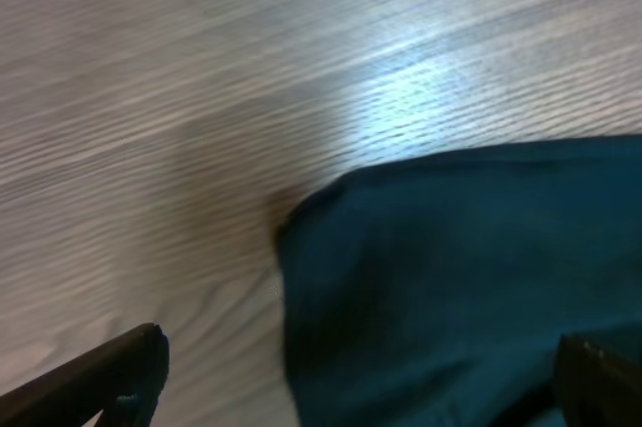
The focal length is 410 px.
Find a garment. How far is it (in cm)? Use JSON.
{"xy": [466, 253], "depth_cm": 23.8}
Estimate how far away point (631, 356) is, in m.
0.256
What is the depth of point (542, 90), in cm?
22.8
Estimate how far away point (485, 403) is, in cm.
25.4
